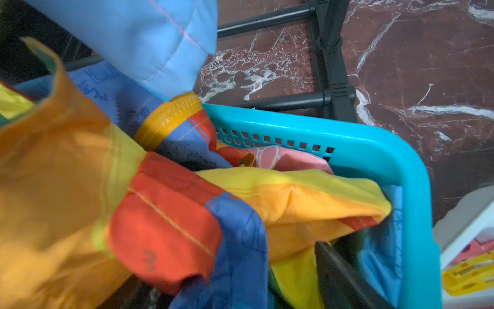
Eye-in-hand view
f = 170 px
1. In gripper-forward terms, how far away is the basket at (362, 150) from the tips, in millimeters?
Roughly 53 mm ahead of the tips.
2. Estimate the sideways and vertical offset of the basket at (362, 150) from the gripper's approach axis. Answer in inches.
Move 3.4 in right and 1.3 in up.
